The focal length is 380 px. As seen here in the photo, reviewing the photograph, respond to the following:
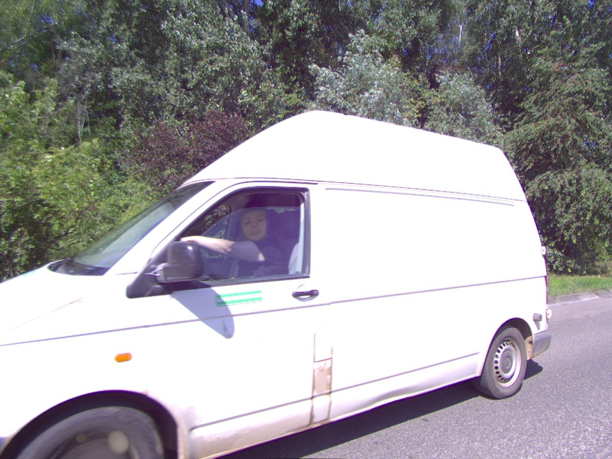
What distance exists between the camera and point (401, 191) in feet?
9.98

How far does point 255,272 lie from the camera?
89.3 inches

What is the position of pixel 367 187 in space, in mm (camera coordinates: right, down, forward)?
(454, -299, 2791)

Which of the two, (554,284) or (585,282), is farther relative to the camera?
(585,282)

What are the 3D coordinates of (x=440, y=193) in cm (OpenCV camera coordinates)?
(117, -30, 329)

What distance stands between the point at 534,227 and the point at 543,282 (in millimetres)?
554

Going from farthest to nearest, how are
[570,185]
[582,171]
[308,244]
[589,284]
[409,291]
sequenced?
[570,185]
[582,171]
[589,284]
[409,291]
[308,244]

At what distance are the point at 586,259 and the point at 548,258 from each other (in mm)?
16223

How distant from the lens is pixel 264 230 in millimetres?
2472

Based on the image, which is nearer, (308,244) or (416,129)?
(308,244)

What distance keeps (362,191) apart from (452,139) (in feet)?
4.32

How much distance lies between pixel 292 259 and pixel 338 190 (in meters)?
0.70

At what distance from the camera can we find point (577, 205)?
14495 millimetres

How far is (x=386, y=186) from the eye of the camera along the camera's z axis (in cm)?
298

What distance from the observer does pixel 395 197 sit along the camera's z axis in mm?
2976

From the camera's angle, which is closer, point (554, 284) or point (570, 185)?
point (554, 284)

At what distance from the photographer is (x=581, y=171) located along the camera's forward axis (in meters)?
14.0

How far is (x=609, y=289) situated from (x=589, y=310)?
380 centimetres

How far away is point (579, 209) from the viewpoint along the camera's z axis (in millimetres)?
13272

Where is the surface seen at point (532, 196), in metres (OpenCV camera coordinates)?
(2.45, -0.34, 4.08)

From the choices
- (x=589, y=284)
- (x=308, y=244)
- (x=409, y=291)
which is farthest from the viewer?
(x=589, y=284)

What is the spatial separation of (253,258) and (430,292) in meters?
1.51

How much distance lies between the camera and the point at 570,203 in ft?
46.7
